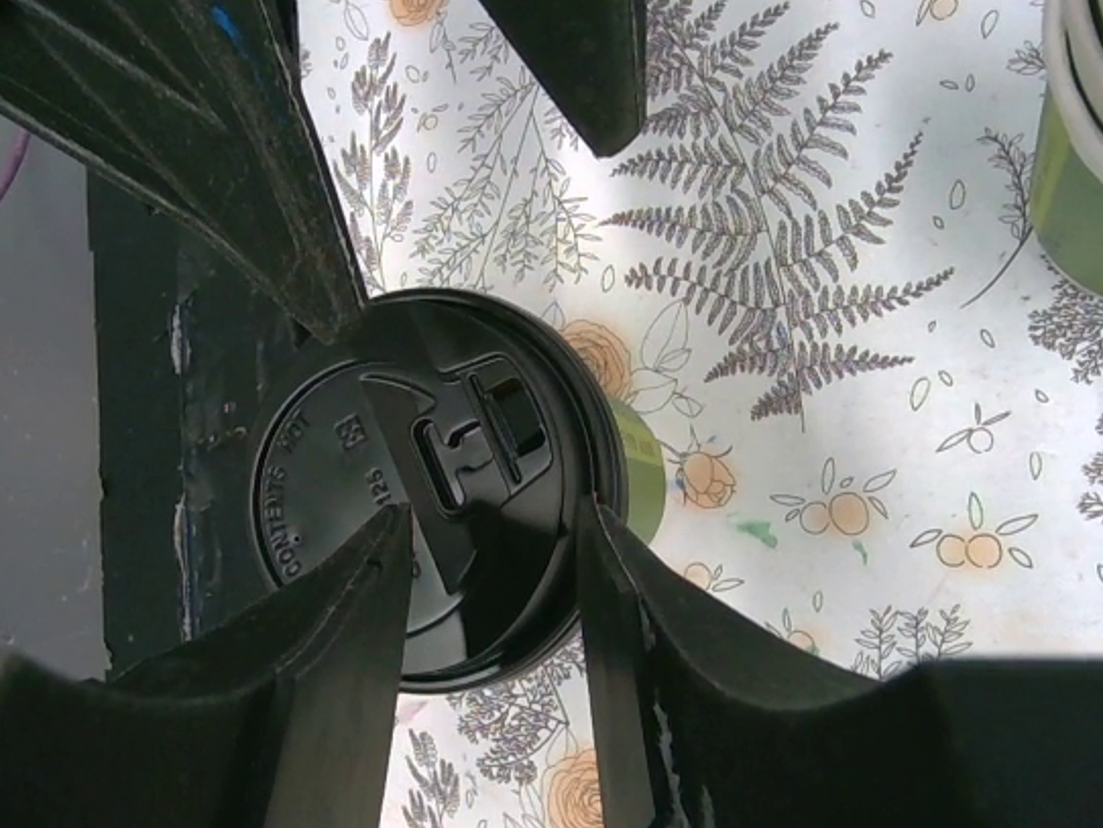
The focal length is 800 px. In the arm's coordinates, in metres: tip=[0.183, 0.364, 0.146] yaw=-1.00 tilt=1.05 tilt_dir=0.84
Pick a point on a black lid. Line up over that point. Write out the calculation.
Black lid: pixel (452, 409)
Where the gripper would land: (512, 522)
Offset right in the image: about -0.012 m
Offset up in the image: about 0.023 m
Image right, in the arm's axes = (cos(yaw), sin(yaw)) = (cos(-1.00), sin(-1.00)) = (0.540, -0.841)
Image up, in the arm's axes = (-sin(yaw), cos(yaw)) = (0.841, 0.540)
Move = offset right * image right + offset up * image up = -0.012 * (0.540, -0.841) + 0.023 * (0.841, 0.540) = (0.013, 0.023) m
Target = tip + move = (0.183, 0.364) + (0.013, 0.023) = (0.196, 0.387) m
Distance to move = sqrt(0.013^2 + 0.023^2) = 0.026 m
Lined up before moving (within 0.02 m)? 0.026 >= 0.02, so no
